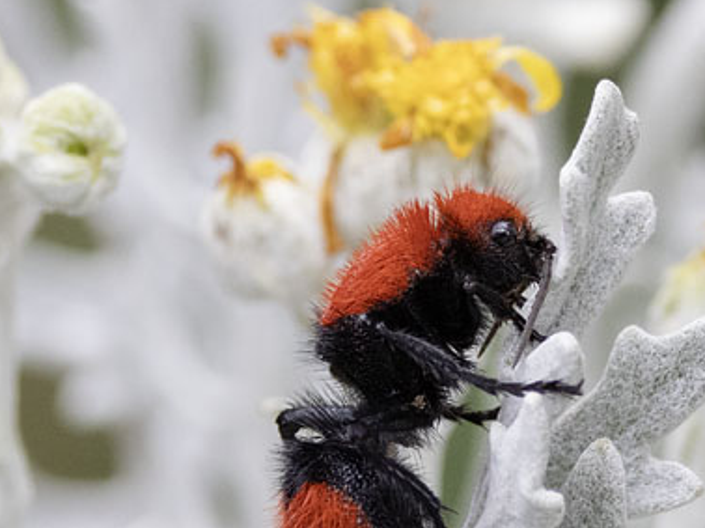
length of the yellow pollen floret @ (x=414, y=81) (cm): 1.0
the velvet ant @ (x=392, y=411) camera distance (cm): 10.1
